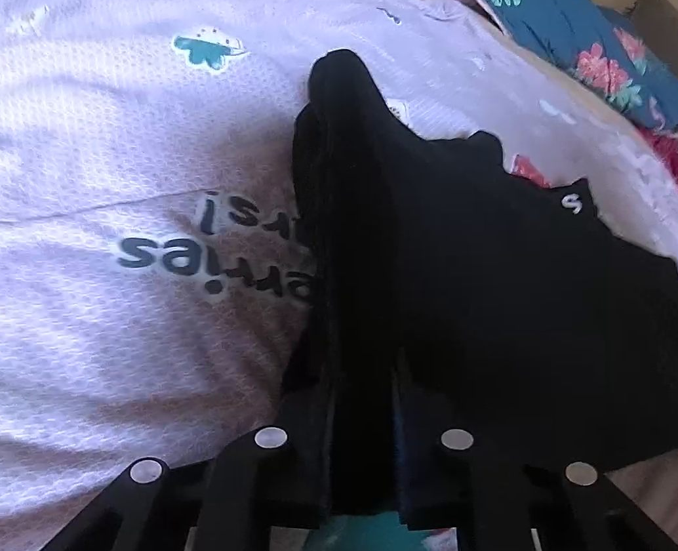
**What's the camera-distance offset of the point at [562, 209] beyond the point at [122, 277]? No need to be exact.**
around 17 cm

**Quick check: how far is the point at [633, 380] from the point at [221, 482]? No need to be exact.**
around 27 cm

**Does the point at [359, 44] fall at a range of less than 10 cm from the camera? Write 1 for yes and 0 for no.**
0

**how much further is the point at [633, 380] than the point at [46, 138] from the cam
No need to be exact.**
around 7 cm

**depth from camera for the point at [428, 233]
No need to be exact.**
around 22 cm

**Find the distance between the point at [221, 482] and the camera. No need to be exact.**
around 7 cm

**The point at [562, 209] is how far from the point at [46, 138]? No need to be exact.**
around 37 cm

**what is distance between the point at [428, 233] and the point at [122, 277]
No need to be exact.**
around 15 cm

